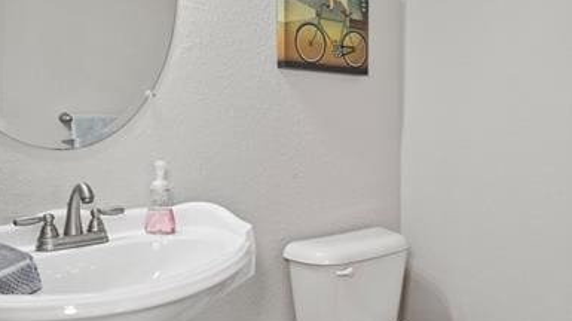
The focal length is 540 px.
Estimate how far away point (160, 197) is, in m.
1.296
